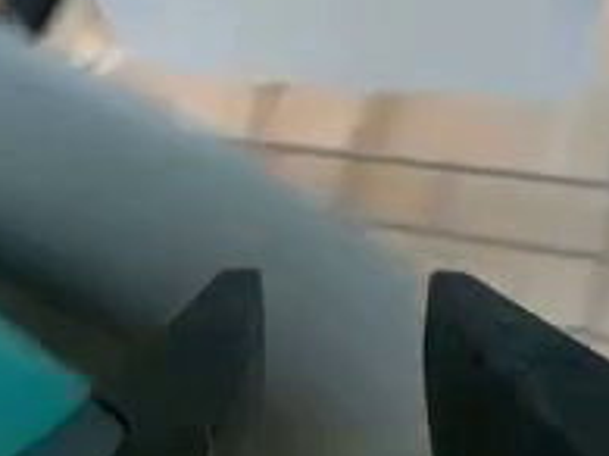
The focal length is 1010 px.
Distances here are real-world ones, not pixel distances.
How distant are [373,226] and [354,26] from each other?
89 mm

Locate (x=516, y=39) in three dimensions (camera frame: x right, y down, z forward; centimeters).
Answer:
(6.3, -5.7, 30.6)

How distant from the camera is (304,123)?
1.381 ft

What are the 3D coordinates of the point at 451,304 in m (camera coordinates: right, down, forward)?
(0.014, 0.007, 0.097)

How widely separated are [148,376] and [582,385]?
0.03 meters

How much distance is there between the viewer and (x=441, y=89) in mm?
328

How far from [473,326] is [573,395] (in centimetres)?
1.5

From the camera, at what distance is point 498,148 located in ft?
1.26

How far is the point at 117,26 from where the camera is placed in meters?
0.36

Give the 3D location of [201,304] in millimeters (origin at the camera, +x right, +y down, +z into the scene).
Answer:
(-10, 7, 96)

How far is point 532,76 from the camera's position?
314mm

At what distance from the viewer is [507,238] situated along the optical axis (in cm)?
36.0

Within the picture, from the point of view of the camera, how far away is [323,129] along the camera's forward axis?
0.41 meters

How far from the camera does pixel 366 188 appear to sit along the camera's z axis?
0.39m

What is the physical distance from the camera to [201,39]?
13.72 inches
